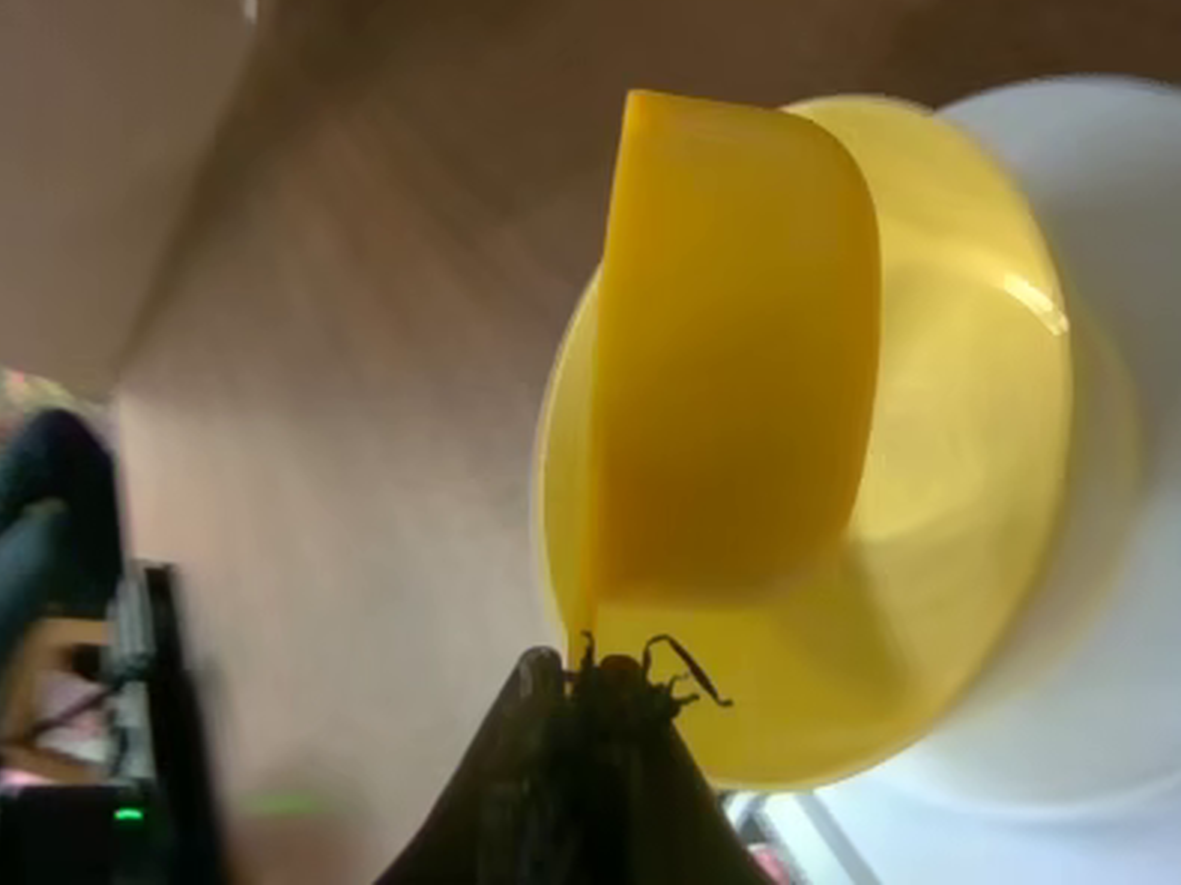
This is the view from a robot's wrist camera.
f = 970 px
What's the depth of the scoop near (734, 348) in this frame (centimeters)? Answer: 9.5
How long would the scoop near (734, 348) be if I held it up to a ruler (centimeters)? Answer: 5.4
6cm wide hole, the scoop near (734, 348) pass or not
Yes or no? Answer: yes
